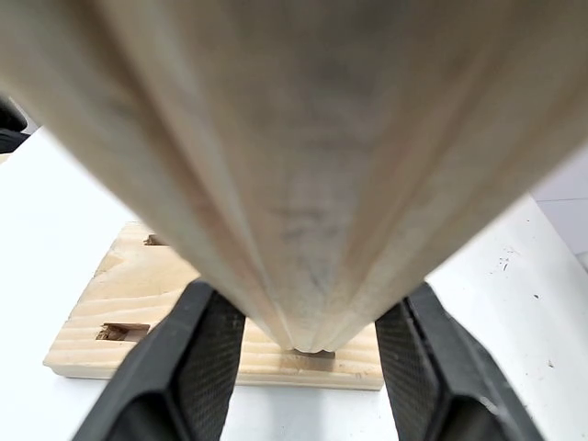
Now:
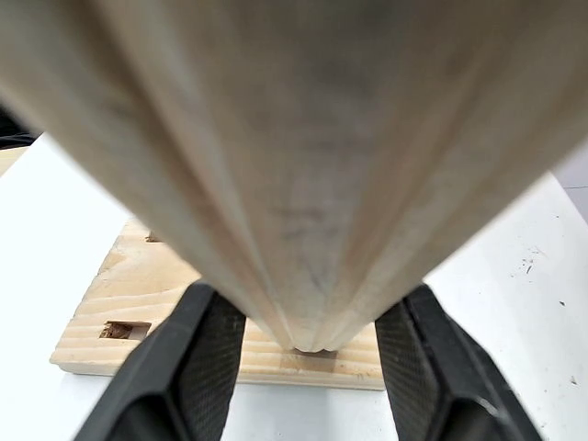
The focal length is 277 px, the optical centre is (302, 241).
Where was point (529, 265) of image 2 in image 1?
[505, 263]
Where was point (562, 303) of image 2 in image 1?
[536, 296]
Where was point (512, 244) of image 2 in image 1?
[489, 245]
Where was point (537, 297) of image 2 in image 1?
[513, 291]
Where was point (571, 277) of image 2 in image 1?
[543, 273]
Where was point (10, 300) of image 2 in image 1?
[2, 303]
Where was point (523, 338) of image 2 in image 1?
[503, 327]
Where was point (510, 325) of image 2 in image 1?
[491, 316]
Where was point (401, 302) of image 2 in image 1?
on the gripper
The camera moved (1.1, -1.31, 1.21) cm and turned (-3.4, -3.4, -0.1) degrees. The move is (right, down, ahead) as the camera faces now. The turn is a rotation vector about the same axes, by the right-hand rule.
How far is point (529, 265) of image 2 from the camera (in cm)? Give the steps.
Same point in image 1: (505, 263)
Lens distortion: small
Corrected for the turn = (505, 263) rotated by (3.4, 3.4, 0.1) degrees = (531, 248)
Disparity in y = 248 - 265 = -17 px
Pixels from centre = 248 - 241 = 7 px
Depth = (focal length * move down - pixels from centre * move ahead) / disparity = (277 * (-1.31) - 7 * 1.21) / (-17) = (-362.87 - 8.47) / (-17) = -371.34 / (-17) = 21.8 cm
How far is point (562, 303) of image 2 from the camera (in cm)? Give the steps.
Same point in image 1: (536, 296)
Lens distortion: small
Corrected for the turn = (536, 296) rotated by (3.4, 3.4, 0.1) degrees = (563, 282)
Disparity in y = 282 - 303 = -21 px
Pixels from centre = 282 - 241 = 41 px
Depth = (focal length * move down - pixels from centre * move ahead) / disparity = (277 * (-1.31) - 41 * 1.21) / (-21) = (-362.87 - 49.61) / (-21) = -412.48 / (-21) = 19.6 cm
